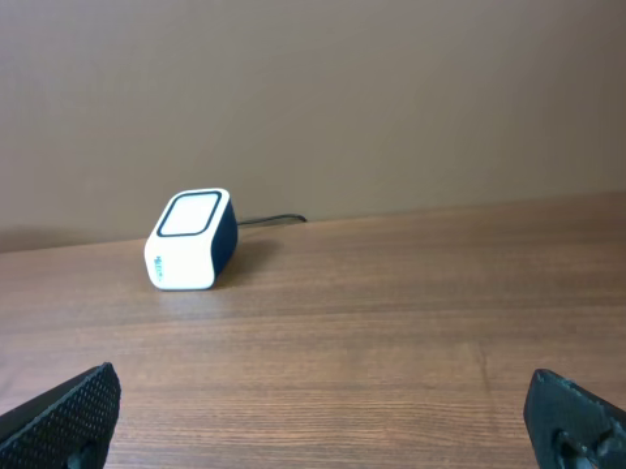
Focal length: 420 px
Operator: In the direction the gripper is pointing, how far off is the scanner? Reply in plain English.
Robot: Around 381 mm forward.
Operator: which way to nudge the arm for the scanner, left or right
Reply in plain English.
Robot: That's left.
